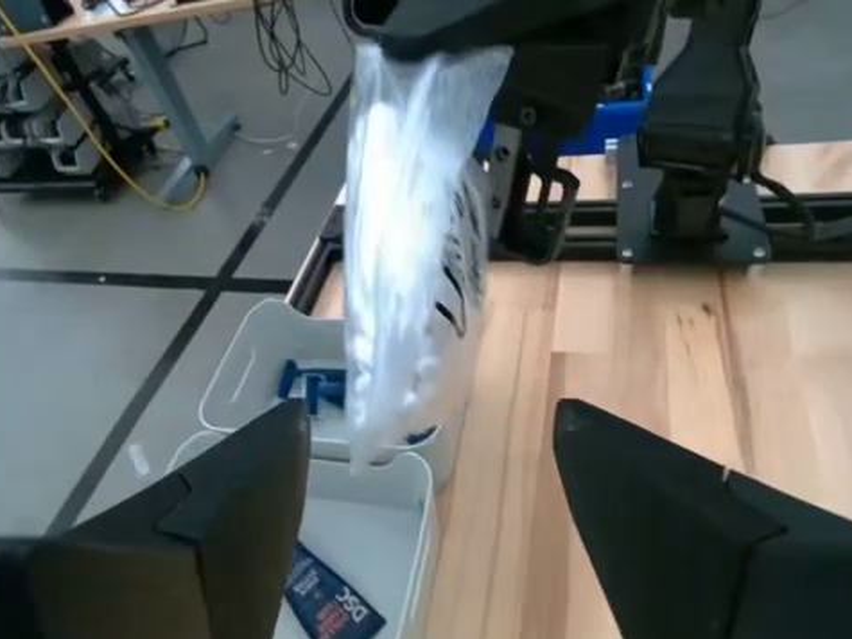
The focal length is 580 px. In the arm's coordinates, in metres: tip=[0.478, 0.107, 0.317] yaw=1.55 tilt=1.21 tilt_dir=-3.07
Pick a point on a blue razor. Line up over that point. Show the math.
Blue razor: at (312, 381)
Spot straight below the gripper: below the picture
Offset right in the picture ~ -0.141 m
Offset up in the picture ~ 0.291 m
Picture right, in the arm's axes = (cos(yaw), sin(yaw)) = (cos(1.55), sin(1.55)) = (0.021, 1.000)
Picture up, in the arm's axes = (-sin(yaw), cos(yaw)) = (-1.000, 0.021)
Move = offset right * picture right + offset up * picture up = -0.141 * (0.021, 1.000) + 0.291 * (-1.000, 0.021) = (-0.294, -0.135) m
Goal = tip + move = (0.478, 0.107) + (-0.294, -0.135) = (0.184, -0.028) m
Length of the move = sqrt((-0.294)**2 + (-0.135)**2) = 0.324 m
Lined up already (within 0.02 m)? 0.324 >= 0.02, so no
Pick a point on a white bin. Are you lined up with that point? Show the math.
White bin: at (244, 367)
Spot straight below the gripper: below the picture
Offset right in the picture ~ -0.190 m
Offset up in the picture ~ 0.285 m
Picture right, in the arm's axes = (cos(yaw), sin(yaw)) = (cos(1.55), sin(1.55)) = (0.021, 1.000)
Picture up, in the arm's axes = (-sin(yaw), cos(yaw)) = (-1.000, 0.021)
Move = offset right * picture right + offset up * picture up = -0.190 * (0.021, 1.000) + 0.285 * (-1.000, 0.021) = (-0.289, -0.184) m
Goal = tip + move = (0.478, 0.107) + (-0.289, -0.184) = (0.189, -0.077) m
Length of the move = sqrt((-0.289)**2 + (-0.184)**2) = 0.343 m
Lined up (within 0.02 m)? 0.343 >= 0.02, so no
